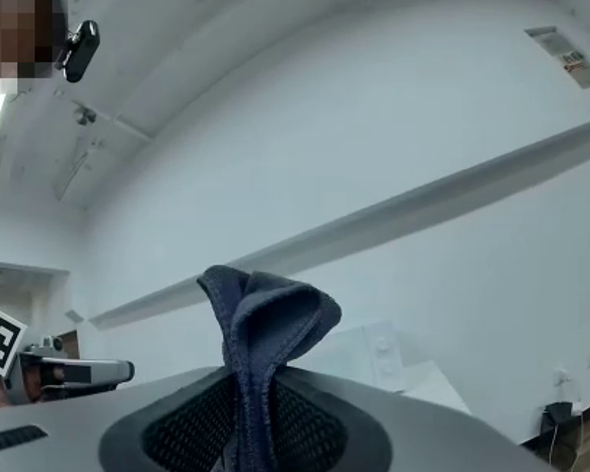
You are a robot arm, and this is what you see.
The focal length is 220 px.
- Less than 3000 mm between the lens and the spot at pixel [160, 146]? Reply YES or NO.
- YES
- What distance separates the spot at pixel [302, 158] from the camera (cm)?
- 119.8 cm
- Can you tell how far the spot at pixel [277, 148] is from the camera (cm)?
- 127.6 cm
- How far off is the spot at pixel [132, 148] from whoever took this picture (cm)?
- 196.4 cm
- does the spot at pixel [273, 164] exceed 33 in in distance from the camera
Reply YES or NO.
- YES
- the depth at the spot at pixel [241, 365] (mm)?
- 82 mm
